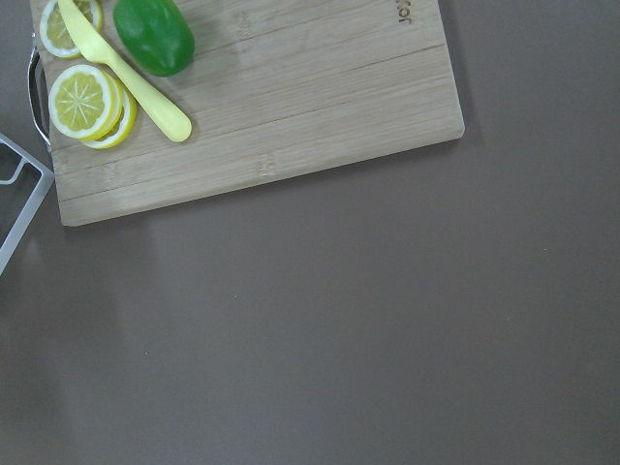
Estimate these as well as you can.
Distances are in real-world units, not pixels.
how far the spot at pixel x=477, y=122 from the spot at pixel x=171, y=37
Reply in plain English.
The distance from the spot at pixel x=477, y=122 to the spot at pixel x=171, y=37 is 22.5 cm.

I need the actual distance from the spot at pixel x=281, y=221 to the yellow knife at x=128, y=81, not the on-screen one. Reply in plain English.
The direct distance between the spot at pixel x=281, y=221 and the yellow knife at x=128, y=81 works out to 16.3 cm.

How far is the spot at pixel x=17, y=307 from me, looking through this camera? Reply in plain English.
Looking through the camera, the spot at pixel x=17, y=307 is about 40.1 cm away.

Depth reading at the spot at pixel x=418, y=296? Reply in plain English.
The camera sees the spot at pixel x=418, y=296 at a depth of 32.8 cm.

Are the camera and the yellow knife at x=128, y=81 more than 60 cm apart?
no

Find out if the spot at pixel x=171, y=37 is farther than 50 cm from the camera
no

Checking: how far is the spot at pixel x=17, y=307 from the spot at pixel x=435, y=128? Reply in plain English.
The real-world distance between the spot at pixel x=17, y=307 and the spot at pixel x=435, y=128 is approximately 38.5 cm.

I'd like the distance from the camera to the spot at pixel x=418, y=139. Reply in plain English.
The depth of the spot at pixel x=418, y=139 is 31.7 cm.

